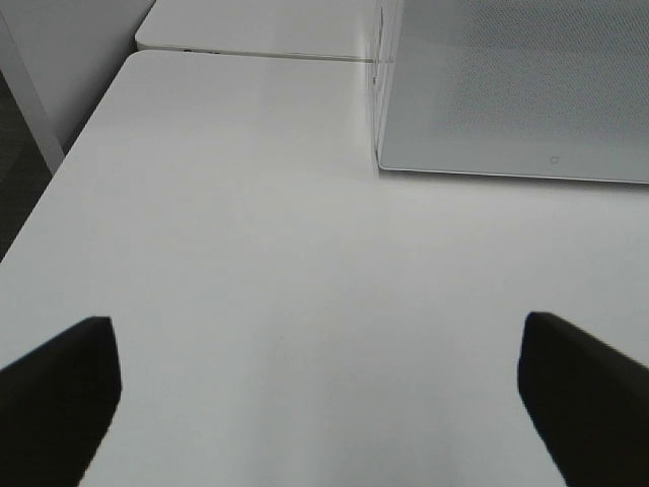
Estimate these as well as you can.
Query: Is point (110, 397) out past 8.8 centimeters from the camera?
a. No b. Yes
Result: b
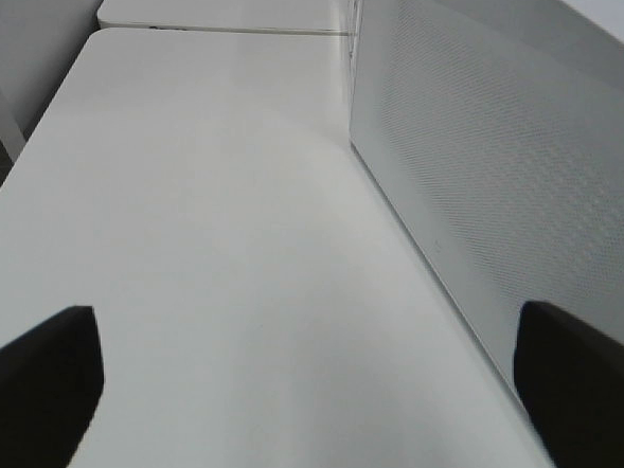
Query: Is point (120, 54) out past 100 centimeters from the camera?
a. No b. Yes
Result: a
